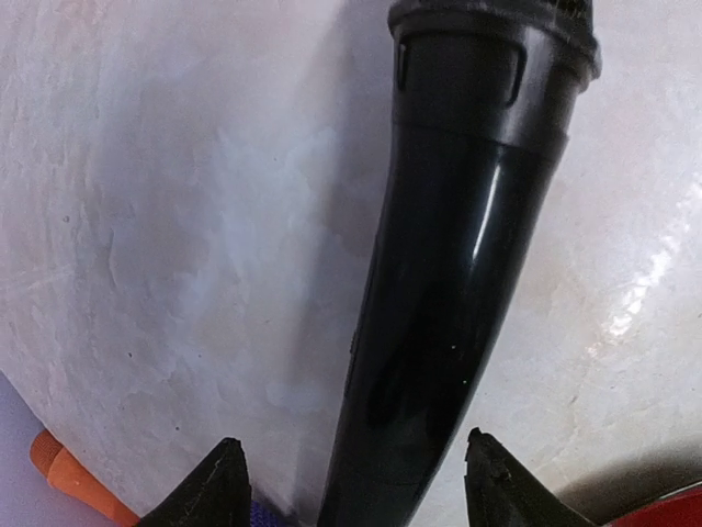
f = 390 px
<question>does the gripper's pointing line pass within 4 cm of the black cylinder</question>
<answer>No.</answer>
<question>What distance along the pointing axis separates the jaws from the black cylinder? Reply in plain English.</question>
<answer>0.9 cm along the approach axis.</answer>
